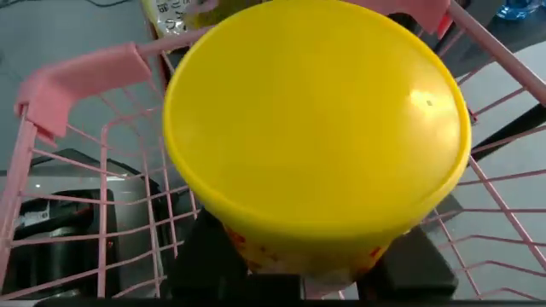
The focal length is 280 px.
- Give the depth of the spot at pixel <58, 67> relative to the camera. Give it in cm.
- 18.3 cm
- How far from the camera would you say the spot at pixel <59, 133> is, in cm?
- 19.5 cm
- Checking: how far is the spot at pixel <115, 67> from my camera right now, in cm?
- 19.0 cm
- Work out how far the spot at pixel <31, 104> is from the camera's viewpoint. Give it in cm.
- 17.6 cm
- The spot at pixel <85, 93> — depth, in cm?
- 19.8 cm
